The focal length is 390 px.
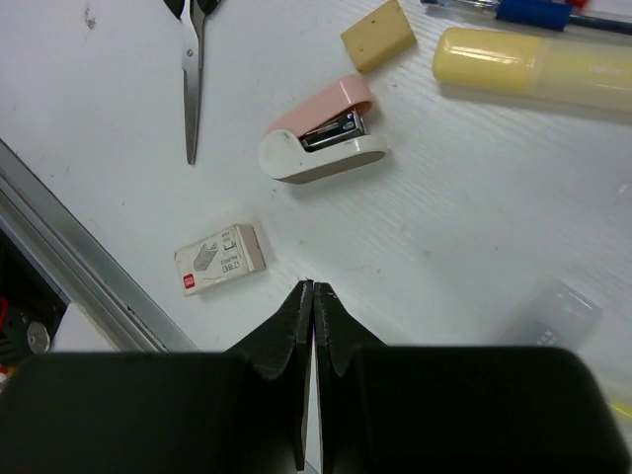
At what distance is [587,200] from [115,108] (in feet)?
1.001

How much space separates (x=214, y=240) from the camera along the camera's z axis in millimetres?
235

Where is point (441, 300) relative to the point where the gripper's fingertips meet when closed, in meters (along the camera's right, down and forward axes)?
(0.064, 0.012, 0.045)

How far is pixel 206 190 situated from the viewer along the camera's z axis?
0.255 metres

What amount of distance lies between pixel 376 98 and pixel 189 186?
0.136 metres

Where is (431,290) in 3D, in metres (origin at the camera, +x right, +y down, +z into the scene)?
(0.060, 0.028, 0.196)

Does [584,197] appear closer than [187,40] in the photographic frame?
Yes

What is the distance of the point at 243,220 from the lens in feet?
0.798

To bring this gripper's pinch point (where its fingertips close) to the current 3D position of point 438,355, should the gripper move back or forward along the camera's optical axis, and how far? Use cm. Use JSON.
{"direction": "back", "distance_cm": 11.5}

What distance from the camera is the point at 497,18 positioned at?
17.5 cm

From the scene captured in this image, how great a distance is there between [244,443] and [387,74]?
20.0 centimetres

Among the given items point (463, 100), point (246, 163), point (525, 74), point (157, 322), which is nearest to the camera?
point (525, 74)

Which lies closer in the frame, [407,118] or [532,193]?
[532,193]

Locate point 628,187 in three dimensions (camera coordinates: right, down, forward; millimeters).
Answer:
(132, -20, 160)

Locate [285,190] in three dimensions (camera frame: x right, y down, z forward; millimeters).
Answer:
(-16, -27, 230)

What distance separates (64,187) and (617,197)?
37.0cm

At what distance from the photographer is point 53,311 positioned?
0.329 metres

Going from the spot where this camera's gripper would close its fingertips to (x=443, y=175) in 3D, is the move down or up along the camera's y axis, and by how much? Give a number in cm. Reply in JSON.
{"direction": "up", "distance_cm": 5.0}

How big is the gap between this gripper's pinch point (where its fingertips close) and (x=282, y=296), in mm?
87

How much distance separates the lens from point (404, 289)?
202 mm

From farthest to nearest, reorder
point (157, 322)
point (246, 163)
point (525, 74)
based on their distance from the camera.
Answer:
point (157, 322) > point (246, 163) > point (525, 74)

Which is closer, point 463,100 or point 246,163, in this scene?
point 463,100

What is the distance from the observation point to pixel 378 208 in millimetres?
206

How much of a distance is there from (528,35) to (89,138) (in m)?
0.303

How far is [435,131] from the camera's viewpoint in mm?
193

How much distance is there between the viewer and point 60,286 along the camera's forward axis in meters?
0.327

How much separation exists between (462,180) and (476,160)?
1.1 centimetres
